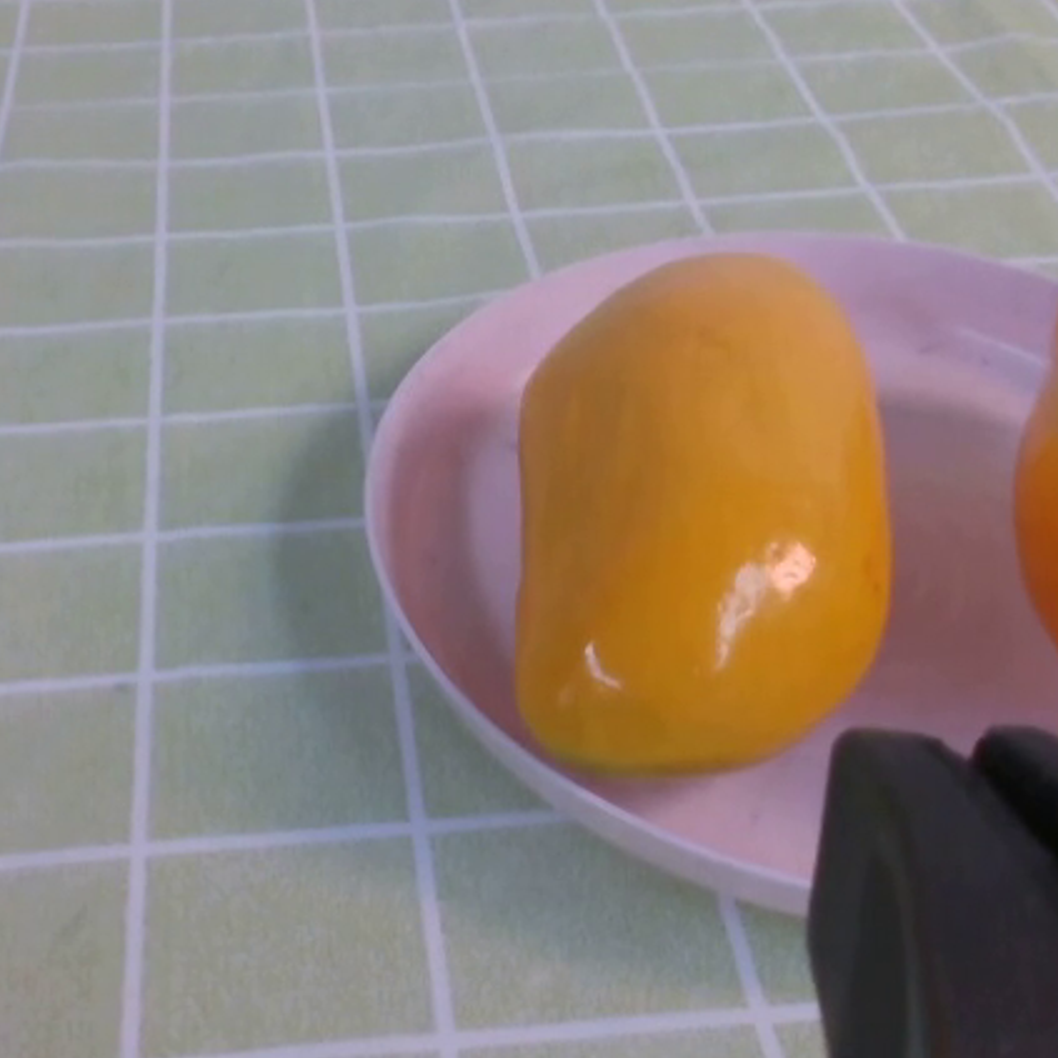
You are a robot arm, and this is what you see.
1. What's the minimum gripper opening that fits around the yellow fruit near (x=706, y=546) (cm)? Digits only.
5.9
